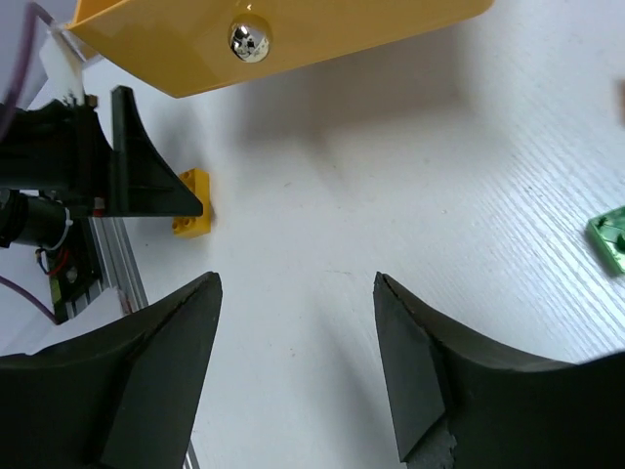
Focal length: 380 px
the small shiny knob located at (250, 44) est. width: 19 mm
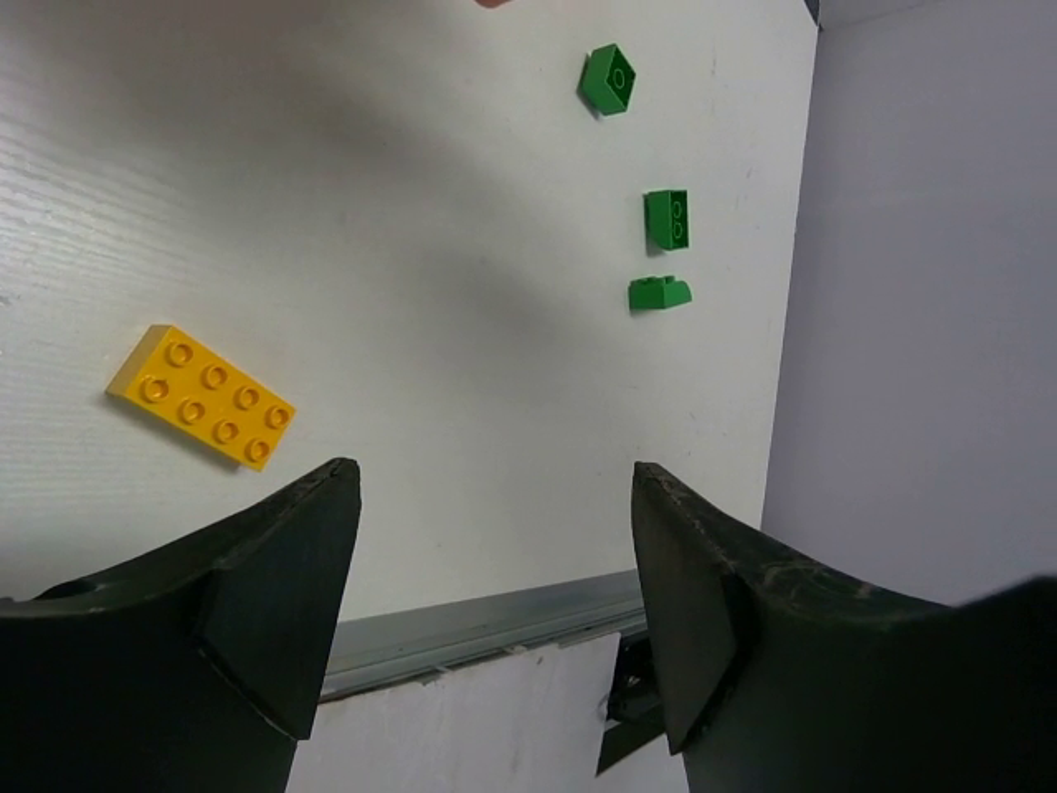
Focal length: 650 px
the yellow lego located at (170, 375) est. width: 30 mm
